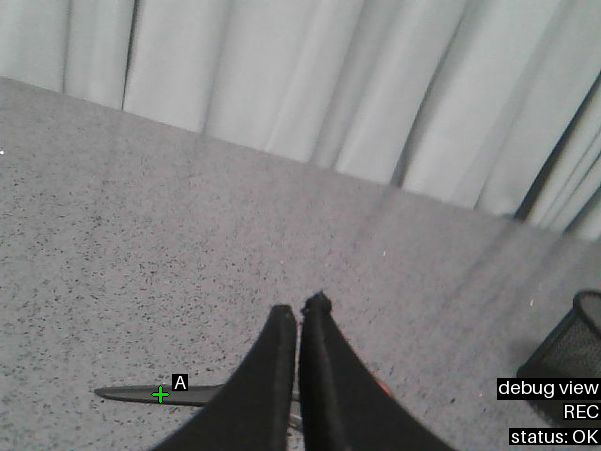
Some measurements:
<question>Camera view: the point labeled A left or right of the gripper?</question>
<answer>Confirmed: left.</answer>
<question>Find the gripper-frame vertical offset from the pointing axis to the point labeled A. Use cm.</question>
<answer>I'd say 14.1 cm down.</answer>
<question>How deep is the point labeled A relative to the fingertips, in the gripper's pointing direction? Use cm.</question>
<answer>13.7 cm from the fingertips.</answer>
